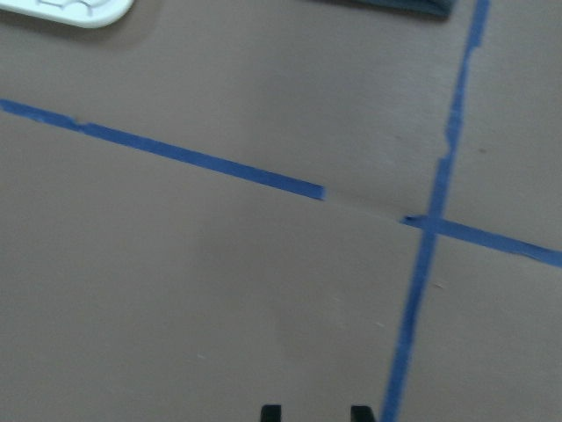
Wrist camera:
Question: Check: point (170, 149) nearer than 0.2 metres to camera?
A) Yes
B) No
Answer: B)

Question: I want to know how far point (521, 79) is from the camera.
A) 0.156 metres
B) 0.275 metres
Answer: B)

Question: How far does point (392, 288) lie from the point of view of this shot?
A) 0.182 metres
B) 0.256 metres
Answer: B)

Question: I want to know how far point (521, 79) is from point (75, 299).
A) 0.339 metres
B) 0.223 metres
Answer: A)

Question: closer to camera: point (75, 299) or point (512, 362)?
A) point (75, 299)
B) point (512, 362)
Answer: B)

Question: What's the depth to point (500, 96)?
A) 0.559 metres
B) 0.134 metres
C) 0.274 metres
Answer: C)

